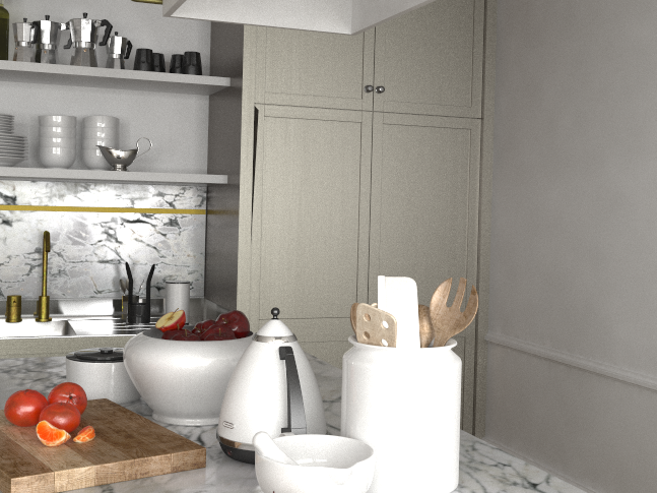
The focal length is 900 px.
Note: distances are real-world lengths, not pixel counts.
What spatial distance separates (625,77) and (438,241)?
104cm

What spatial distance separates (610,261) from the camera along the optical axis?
2.93 meters

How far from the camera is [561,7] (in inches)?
126

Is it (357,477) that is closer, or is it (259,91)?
(357,477)

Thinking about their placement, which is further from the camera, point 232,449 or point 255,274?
point 255,274

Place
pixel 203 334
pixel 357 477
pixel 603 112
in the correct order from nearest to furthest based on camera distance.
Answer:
pixel 357 477 → pixel 203 334 → pixel 603 112

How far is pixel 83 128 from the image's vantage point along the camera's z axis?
3471mm

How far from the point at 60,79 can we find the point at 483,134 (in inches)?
65.3

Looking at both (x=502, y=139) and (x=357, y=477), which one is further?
(x=502, y=139)

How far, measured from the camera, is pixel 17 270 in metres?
3.51

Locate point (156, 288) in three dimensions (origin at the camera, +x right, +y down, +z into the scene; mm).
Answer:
(-701, 169, 3703)

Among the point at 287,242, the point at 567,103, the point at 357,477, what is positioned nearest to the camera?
the point at 357,477

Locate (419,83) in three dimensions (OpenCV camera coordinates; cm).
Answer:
(36, -64, 353)

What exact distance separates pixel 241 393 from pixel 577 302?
197 cm

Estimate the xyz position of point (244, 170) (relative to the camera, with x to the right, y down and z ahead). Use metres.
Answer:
(-0.31, -0.28, 3.27)

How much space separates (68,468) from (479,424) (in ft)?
8.61

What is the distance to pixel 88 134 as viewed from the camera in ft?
11.3

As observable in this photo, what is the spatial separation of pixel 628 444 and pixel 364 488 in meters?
1.94

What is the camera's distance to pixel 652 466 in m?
2.75

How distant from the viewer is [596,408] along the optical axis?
3.01 m

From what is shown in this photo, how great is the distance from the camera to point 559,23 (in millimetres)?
3201

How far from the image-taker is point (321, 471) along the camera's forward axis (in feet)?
3.70

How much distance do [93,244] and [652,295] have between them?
6.94 feet
